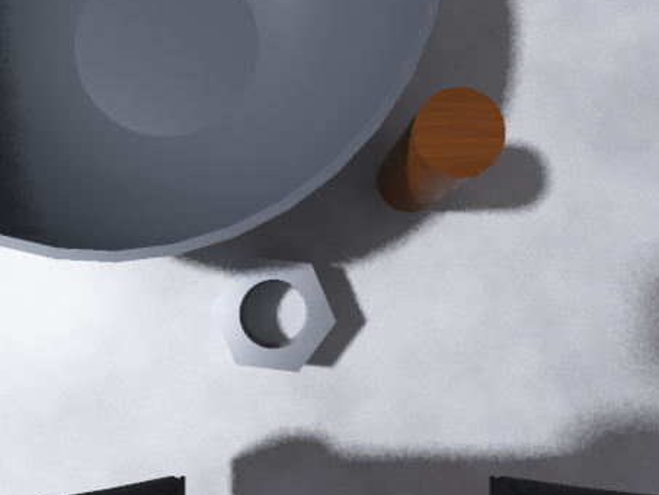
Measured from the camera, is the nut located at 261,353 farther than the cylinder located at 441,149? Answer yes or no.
yes
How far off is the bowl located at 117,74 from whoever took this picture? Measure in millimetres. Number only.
180
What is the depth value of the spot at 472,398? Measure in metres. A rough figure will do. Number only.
0.18
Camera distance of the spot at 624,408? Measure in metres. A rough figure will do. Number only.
0.19
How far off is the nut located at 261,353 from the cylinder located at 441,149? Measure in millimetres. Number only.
88
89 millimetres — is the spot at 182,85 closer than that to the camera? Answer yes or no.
no
